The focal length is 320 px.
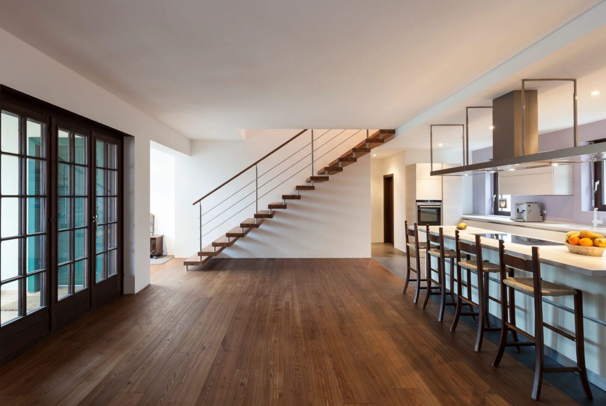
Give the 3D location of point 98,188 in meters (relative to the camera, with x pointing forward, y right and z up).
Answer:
(3.96, -2.56, 0.18)

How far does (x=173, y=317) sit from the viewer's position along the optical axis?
3.63 metres

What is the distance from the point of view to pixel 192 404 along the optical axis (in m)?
2.10

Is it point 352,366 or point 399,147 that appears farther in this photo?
point 399,147

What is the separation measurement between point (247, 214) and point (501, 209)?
579 centimetres

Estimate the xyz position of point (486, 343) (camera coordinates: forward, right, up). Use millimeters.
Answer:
(2971, 1720, -1321)

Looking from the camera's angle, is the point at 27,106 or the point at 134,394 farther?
the point at 27,106

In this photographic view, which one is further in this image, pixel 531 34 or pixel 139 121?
pixel 139 121

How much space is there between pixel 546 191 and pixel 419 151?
8.87 feet

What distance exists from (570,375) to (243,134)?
248 inches

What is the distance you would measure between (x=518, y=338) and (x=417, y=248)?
1329mm

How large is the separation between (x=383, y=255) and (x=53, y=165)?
6.26 m

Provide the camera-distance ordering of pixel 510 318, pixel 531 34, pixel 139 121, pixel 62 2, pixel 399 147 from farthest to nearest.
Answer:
pixel 399 147
pixel 139 121
pixel 510 318
pixel 531 34
pixel 62 2

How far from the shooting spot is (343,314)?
12.1ft

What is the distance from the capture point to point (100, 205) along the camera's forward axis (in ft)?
13.2

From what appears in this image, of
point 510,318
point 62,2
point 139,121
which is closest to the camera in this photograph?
point 62,2

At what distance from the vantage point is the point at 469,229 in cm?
455

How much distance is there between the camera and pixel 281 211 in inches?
281

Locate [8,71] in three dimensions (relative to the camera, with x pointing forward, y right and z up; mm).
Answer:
(2523, -2348, 1047)

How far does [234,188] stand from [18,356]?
4769 mm

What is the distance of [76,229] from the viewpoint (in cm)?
353

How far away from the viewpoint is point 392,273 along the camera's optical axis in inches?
225

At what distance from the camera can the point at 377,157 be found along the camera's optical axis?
29.5ft
